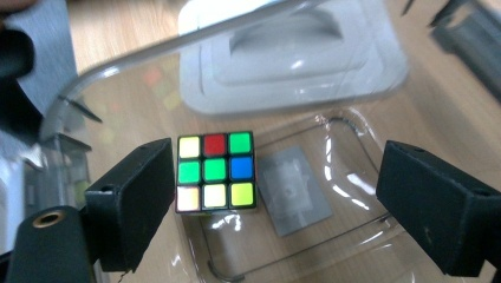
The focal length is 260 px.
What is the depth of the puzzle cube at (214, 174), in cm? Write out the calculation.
Actual span ≈ 5.6 cm
Edge pixels: (213, 133), (216, 211)
Apparent span = √((216 − 213)² + (211 − 133)²) = 78 px
Distance from the camera = focal length × actual span / apparent span = 260 × 5.6 / 78 = 18.7 cm
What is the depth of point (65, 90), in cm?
13.1
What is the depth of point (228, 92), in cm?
27.7
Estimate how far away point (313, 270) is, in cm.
20.8
